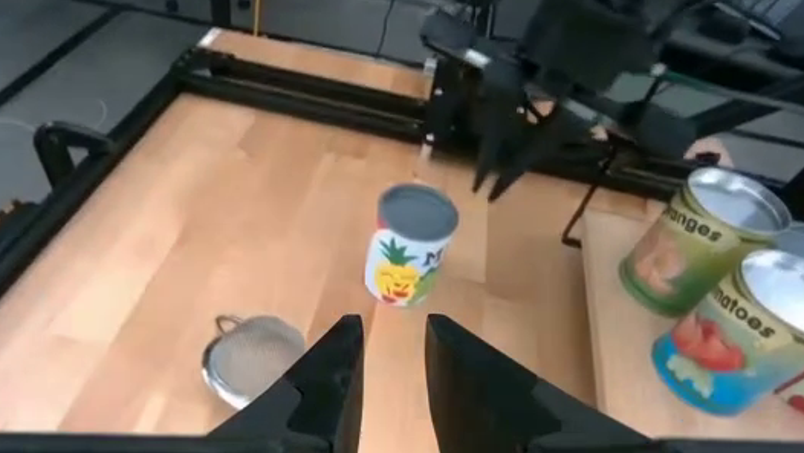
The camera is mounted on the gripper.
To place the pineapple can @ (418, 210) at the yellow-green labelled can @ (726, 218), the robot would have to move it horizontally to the right in the image.
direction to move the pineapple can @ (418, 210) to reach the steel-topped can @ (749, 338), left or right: right
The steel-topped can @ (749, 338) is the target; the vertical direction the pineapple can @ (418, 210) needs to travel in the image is down.
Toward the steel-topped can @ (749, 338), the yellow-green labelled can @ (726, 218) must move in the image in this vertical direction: down.
